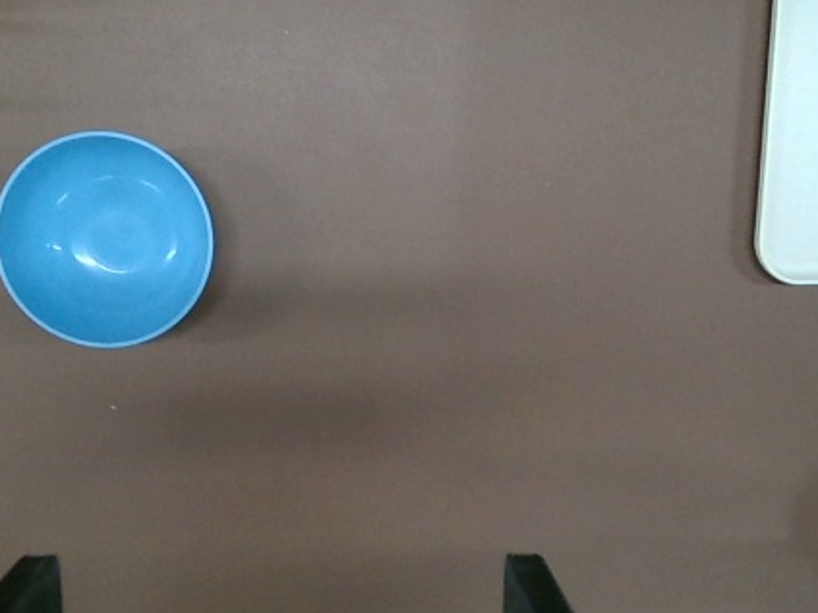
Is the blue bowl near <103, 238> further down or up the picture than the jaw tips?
up
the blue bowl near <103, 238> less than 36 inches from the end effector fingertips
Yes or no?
yes
